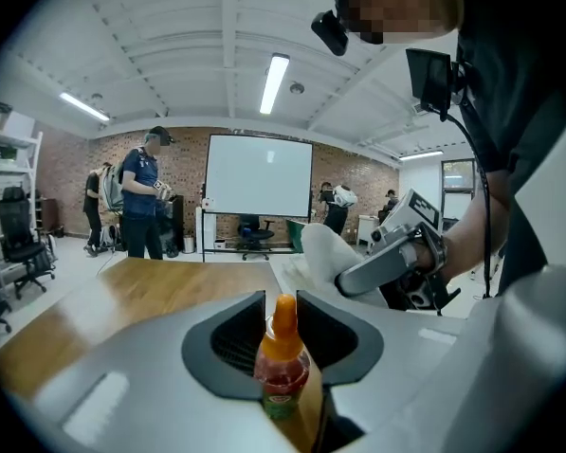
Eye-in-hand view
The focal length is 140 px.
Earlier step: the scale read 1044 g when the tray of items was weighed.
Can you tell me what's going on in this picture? A gripper is reaching around a small bottle with an orange top at a table, in a brick-walled workroom where several people are standing with equipment.
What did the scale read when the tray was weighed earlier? 1044 g
How far is point (174,124) from where the picture was taken? Tell me briefly. Somewhere near 2.13 m.
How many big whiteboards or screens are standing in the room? Just one
how far is it the orange cap at (284,317) to point (373,178)
Tell me briefly. My estimate is 4.56 m.
Is point (173,134) less than 5 m from the camera? Yes or no? yes
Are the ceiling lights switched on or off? The ceiling lights are switched on.
From this vantage point, how far off is the orange cap at (284,317)? Tell me briefly. Looks like 0.10 m.
